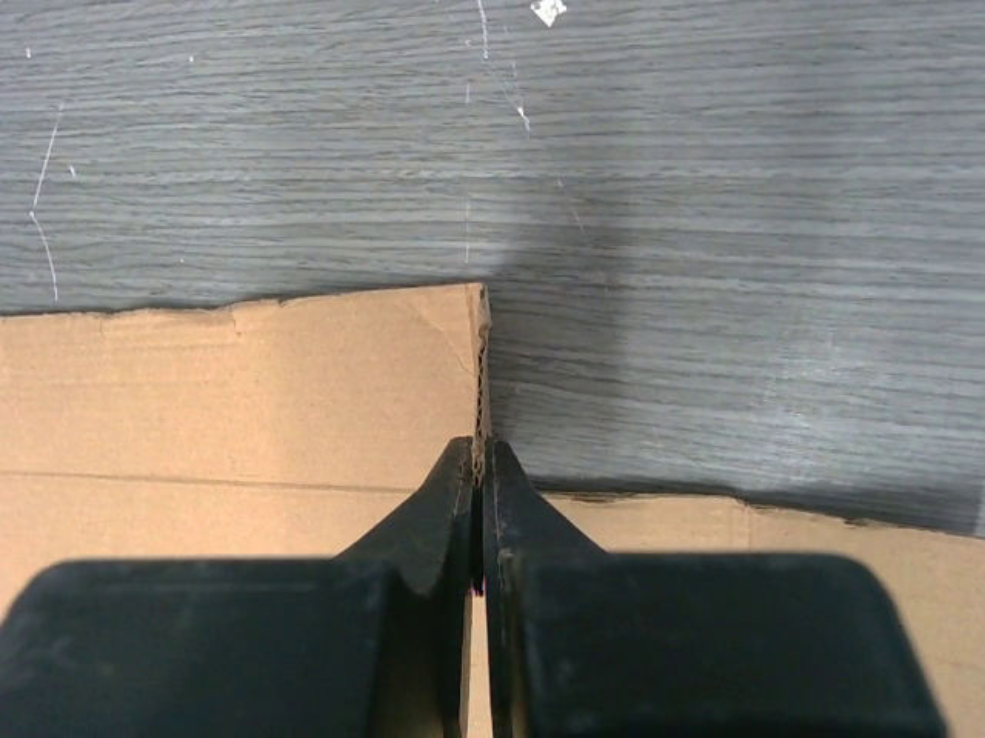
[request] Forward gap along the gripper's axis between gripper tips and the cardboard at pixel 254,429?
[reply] 1.1 inches
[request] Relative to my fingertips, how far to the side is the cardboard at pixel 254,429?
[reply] Left: 2.8 inches
